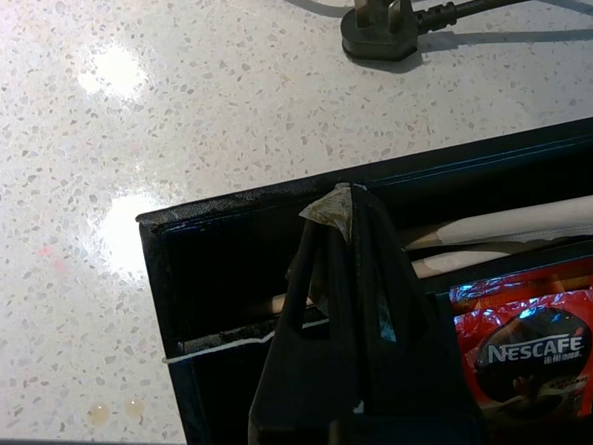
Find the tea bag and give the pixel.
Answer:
(331, 212)

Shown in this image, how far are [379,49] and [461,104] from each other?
0.179ft

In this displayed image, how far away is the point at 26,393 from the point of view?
0.654 feet

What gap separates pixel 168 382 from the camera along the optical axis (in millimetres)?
201

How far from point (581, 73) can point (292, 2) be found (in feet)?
0.561

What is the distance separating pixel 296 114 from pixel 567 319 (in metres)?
0.155

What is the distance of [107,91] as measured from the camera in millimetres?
228

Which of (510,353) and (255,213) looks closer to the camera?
(255,213)

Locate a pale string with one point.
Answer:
[238, 343]

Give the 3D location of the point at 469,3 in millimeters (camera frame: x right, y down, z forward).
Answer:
(91, -115, 221)

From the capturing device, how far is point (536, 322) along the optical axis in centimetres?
15.6

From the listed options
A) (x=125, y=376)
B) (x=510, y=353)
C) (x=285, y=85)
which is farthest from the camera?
(x=285, y=85)

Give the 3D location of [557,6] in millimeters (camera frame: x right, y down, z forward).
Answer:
(155, -128, 248)

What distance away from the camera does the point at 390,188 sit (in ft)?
0.428

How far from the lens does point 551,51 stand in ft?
0.794

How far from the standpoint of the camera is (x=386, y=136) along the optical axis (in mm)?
228

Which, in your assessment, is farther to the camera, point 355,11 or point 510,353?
point 355,11

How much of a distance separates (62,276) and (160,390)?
0.236 feet

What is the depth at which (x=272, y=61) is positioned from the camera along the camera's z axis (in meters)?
0.234
